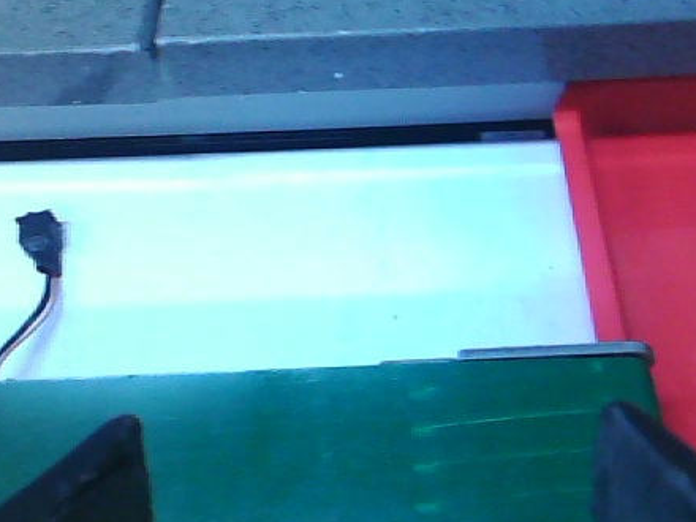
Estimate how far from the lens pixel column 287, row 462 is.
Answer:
301 millimetres.
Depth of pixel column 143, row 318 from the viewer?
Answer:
It's roughly 423 millimetres from the lens.
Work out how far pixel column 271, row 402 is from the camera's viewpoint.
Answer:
315 millimetres from the camera.
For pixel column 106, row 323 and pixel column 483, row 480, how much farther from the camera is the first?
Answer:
Estimated 132 millimetres.
